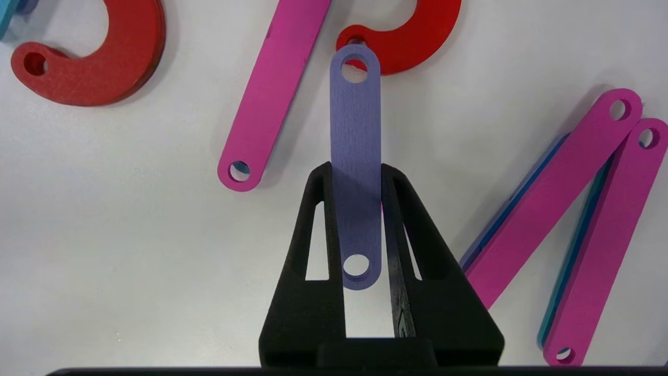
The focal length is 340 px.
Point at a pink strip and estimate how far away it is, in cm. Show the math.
Pixel: (298, 20)
Endpoints: (248, 82), (292, 99)
Size in the image = √((292 - 248)² + (99 - 82)²) = 47 px
True size ≈ 2.0 cm
Distance = focal length · true size / size in the image = 340 · 2.0 / 47 = 14.5 cm
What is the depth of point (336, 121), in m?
0.122
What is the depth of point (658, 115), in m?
0.164
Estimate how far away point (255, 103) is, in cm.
14.7
